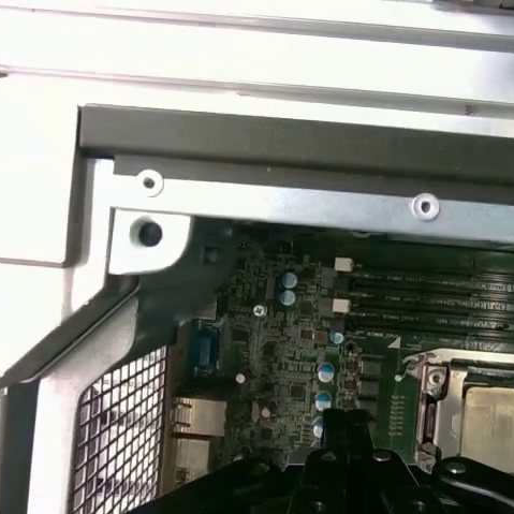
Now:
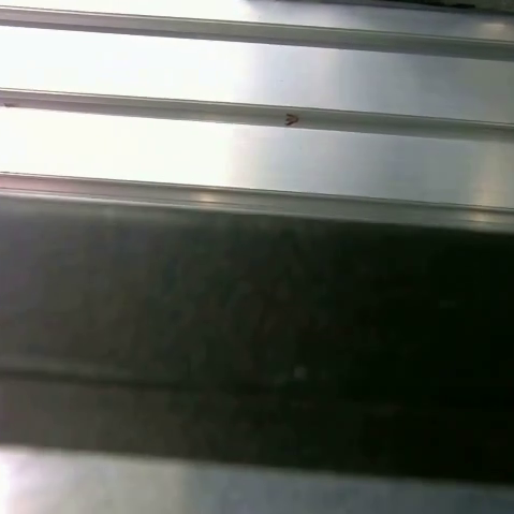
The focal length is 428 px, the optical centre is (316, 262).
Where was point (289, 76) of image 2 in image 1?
[476, 75]
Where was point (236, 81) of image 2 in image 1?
[434, 78]
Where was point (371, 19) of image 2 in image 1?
out of view
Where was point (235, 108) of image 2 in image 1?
[432, 100]
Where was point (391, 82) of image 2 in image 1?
out of view
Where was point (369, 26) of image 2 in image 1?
out of view
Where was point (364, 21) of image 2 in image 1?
out of view
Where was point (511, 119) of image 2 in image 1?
out of view
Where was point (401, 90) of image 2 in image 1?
out of view
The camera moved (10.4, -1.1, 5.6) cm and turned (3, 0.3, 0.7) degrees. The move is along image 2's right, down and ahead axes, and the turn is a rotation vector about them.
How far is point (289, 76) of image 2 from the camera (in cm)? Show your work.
Match in image 1: (476, 75)
Lens distortion: small
Corrected for the turn = (476, 75) rotated by (-3, -0.3, -0.7) degrees = (468, 100)
Shift in x = 468 - 289 = 179 px
Pixels from centre = 468 - 316 = 152 px
Depth = (focal length × move right - pixels from centre × move ahead) / shift = (428 × 10.4 - 152 × 5.6) / 179 = (4451.2 - 851.2) / 179 = 3600 / 179 = 20.1 cm
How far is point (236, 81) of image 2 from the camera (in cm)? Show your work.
Match in image 1: (434, 78)
Lens distortion: small
Corrected for the turn = (434, 78) rotated by (-3, -0.3, -0.7) degrees = (427, 103)
Shift in x = 427 - 236 = 191 px
Pixels from centre = 427 - 316 = 111 px
Depth = (focal length × move right - pixels from centre × move ahead) / shift = (428 × 10.4 - 111 × 5.6) / 191 = (4451.2 - 621.6) / 191 = 3829.6 / 191 = 20.1 cm
